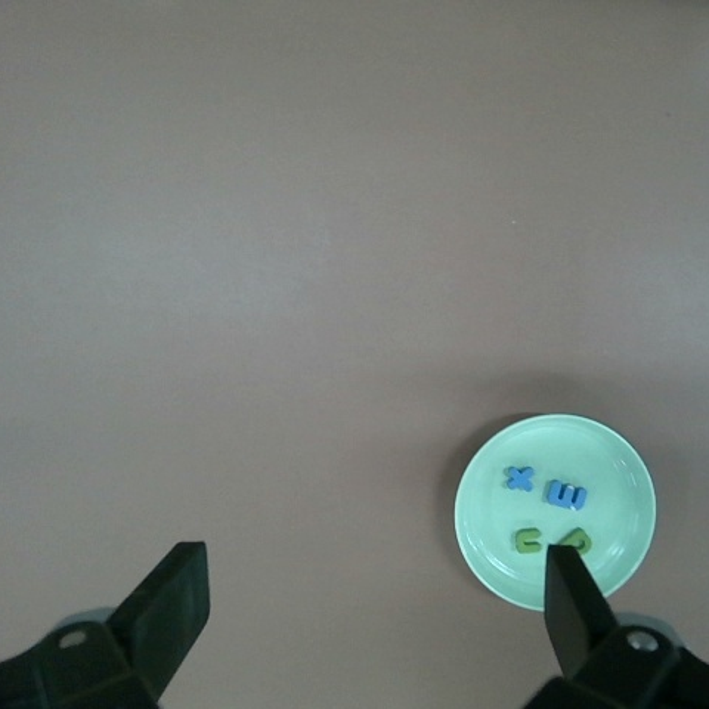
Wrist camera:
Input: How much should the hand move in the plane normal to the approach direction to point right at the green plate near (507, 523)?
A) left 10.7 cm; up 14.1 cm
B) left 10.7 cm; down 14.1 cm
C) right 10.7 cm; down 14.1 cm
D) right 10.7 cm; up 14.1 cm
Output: C
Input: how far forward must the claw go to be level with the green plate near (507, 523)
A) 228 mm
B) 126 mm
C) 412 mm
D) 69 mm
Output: C
